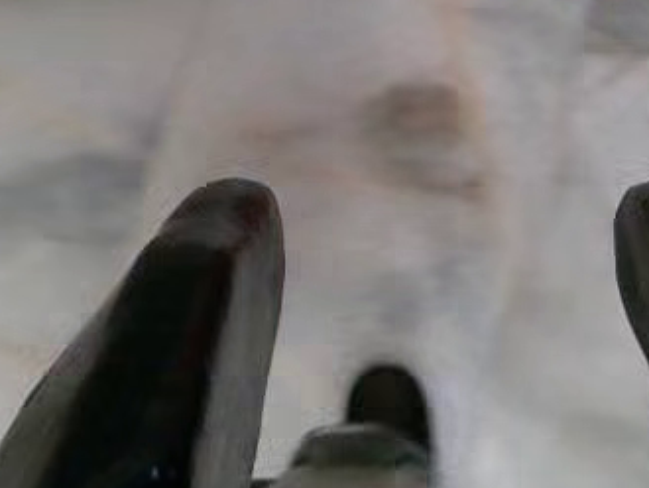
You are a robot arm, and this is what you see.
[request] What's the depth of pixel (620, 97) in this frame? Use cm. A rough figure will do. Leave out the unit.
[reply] 65
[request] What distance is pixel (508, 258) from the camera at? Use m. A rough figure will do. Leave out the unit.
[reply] 0.66
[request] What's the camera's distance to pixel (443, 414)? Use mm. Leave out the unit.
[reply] 653
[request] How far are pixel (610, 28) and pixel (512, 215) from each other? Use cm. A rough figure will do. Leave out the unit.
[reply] 18
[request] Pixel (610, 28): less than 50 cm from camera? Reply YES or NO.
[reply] NO
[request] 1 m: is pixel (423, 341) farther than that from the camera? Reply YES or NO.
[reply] NO
